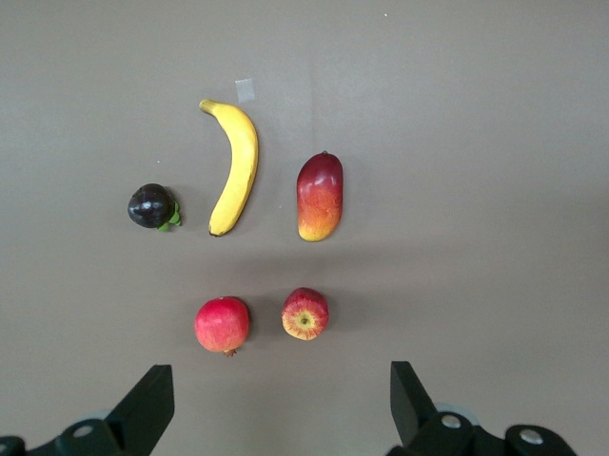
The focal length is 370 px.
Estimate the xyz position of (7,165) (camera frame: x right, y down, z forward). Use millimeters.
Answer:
(-451, -100, 548)

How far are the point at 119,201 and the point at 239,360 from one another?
12.12 inches

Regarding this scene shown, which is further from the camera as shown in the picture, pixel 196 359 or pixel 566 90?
pixel 196 359

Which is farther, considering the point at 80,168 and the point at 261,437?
the point at 261,437

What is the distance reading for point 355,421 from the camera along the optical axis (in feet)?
1.964

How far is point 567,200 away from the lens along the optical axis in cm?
52.3

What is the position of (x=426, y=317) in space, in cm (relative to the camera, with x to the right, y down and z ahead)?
(18.2, 13.1, 56.3)

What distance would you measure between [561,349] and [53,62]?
865 millimetres

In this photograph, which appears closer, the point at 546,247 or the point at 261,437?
the point at 546,247

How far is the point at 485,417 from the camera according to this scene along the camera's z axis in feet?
1.927

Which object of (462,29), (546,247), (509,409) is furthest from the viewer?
(509,409)

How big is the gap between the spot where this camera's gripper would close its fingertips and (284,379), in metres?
0.462

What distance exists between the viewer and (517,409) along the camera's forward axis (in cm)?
58.3

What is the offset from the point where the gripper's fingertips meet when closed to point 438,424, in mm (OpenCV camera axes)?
(47, -8, -60)

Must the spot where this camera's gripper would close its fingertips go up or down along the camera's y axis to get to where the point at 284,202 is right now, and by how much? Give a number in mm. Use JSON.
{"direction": "up", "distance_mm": 105}

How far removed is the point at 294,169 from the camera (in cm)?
53.4

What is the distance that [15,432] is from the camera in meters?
0.627

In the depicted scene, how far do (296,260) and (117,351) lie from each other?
1.087 ft

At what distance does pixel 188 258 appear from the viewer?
1.848ft

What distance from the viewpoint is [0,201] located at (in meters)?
0.558

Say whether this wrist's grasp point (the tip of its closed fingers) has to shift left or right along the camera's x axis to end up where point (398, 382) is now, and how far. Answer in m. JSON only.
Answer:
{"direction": "right", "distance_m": 0.045}

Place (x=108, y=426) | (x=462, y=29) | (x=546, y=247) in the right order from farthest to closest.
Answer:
1. (x=546, y=247)
2. (x=462, y=29)
3. (x=108, y=426)

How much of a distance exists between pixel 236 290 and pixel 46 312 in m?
0.314

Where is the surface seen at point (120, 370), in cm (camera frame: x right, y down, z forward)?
(-30.7, 22.8, 60.0)

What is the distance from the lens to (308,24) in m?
0.499

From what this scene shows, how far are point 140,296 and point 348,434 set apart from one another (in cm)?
40.5

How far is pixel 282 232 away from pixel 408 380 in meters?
0.430
